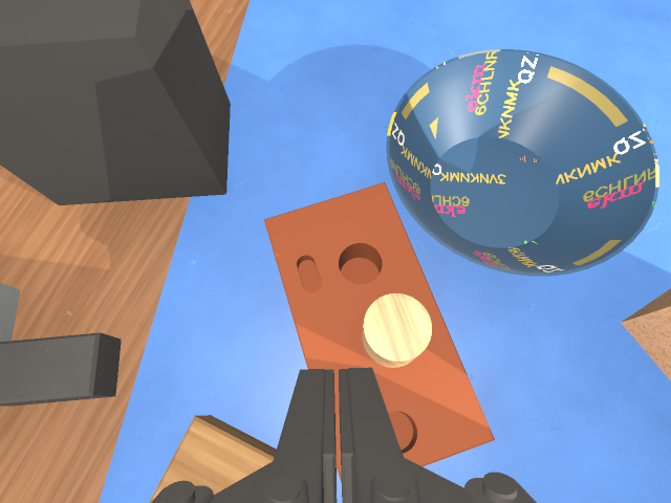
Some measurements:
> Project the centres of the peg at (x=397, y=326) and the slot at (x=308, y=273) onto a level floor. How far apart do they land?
1.5 inches
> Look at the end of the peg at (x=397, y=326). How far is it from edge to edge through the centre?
0.9 inches
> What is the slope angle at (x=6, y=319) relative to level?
90°
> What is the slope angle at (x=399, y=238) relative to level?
0°
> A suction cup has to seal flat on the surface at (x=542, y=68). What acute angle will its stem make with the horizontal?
27°
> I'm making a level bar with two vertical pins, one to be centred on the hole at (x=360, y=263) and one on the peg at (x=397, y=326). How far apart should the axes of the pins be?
1.2 inches
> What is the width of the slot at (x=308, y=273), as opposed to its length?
0.3 inches
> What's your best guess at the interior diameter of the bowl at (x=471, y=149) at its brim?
4.7 inches
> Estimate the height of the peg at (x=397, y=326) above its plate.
0.8 inches
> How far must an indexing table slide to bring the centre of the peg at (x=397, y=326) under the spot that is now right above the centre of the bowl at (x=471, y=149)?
4.3 inches
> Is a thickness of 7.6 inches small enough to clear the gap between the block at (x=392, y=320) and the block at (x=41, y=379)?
No
